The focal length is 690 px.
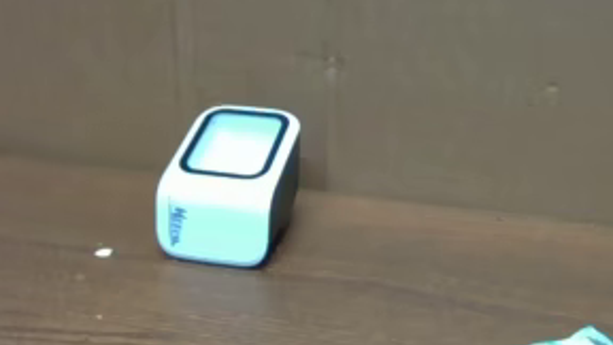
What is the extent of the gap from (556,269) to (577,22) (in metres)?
0.197

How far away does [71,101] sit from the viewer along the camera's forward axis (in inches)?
28.54

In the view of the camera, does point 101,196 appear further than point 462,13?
Yes

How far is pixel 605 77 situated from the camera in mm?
549

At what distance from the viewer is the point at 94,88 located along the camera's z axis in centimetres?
71.1

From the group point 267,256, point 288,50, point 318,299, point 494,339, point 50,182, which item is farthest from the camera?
point 50,182

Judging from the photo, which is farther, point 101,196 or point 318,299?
point 101,196

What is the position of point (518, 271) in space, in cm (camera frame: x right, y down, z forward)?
(16.1, 7.5, 51.1)

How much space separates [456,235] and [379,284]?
0.107m

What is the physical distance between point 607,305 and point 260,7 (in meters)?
0.381

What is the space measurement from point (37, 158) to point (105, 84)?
0.115 metres

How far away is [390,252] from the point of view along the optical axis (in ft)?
1.778

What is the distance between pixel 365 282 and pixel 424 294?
4.5 centimetres

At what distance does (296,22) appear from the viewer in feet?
2.035

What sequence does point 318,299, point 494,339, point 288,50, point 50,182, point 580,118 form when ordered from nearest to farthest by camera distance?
point 494,339 < point 318,299 < point 580,118 < point 288,50 < point 50,182

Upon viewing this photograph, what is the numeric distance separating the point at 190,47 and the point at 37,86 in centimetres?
18.3

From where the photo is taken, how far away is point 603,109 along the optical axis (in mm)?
558

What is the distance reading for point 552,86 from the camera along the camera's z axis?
22.27 inches

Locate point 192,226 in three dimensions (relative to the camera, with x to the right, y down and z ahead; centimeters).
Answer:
(-8.4, 4.1, 52.1)

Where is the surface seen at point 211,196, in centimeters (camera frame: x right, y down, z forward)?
(-6.8, 1.9, 51.2)

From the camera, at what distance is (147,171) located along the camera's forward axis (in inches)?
27.89

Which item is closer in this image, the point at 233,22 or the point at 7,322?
the point at 7,322

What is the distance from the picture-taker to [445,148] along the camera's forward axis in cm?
61.4
